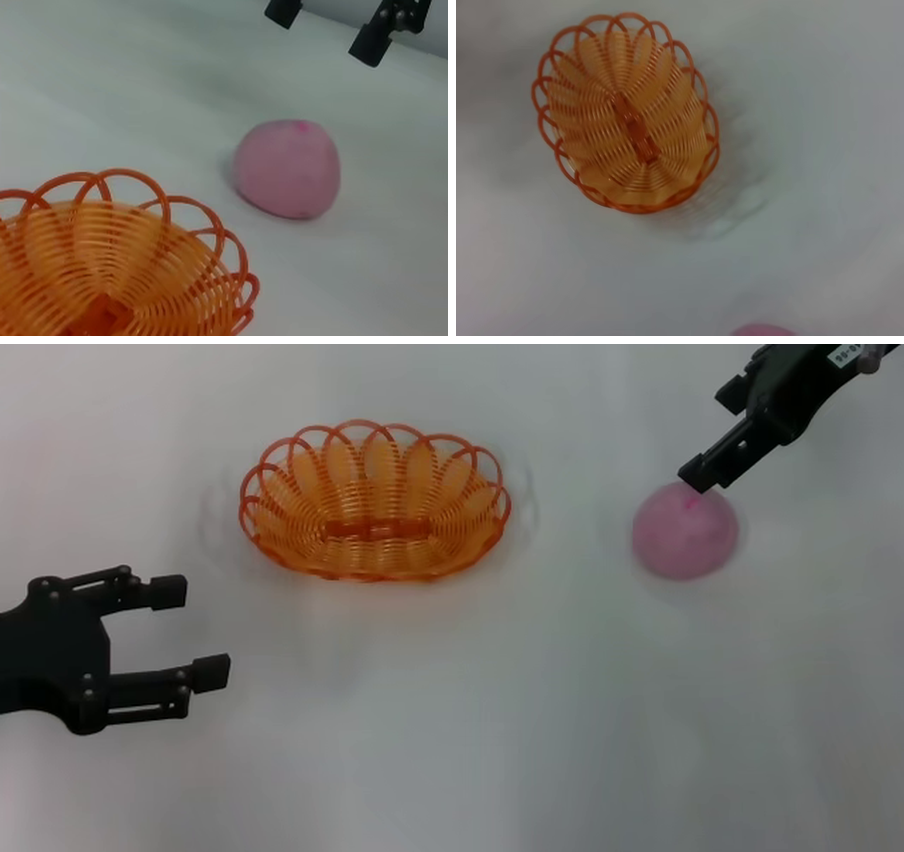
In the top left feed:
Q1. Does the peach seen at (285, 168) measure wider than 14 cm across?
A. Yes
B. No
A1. B.

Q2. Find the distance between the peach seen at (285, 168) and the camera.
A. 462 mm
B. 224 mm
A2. A.

